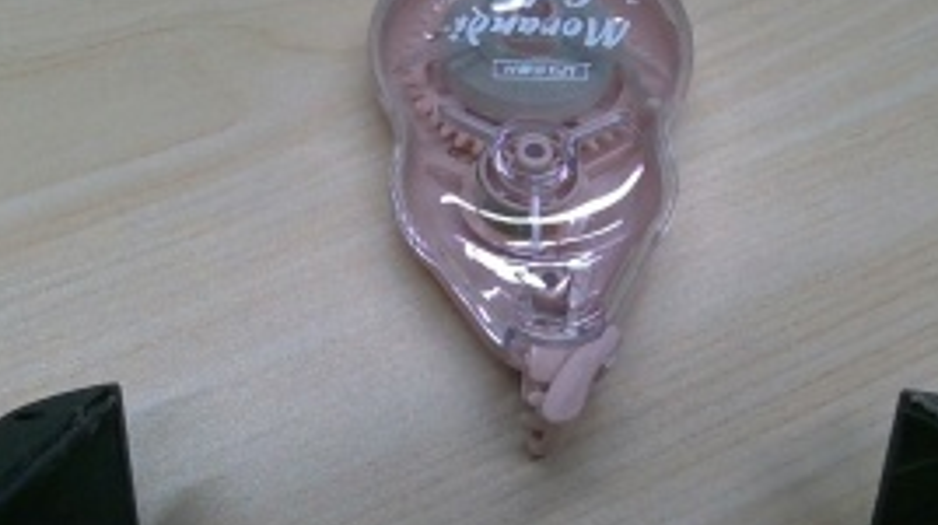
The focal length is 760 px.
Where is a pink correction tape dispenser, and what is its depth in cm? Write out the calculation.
Pixel: (530, 50)
Edge pixels: (397, 206), (670, 206)
Apparent size = 670 - 397 = 273 px
True size ≈ 4.0 cm
Distance = focal length · true size / apparent size = 760 · 4.0 / 273 = 11.1 cm
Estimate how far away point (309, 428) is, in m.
0.105
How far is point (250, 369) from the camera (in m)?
0.110
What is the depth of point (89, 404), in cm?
7.9
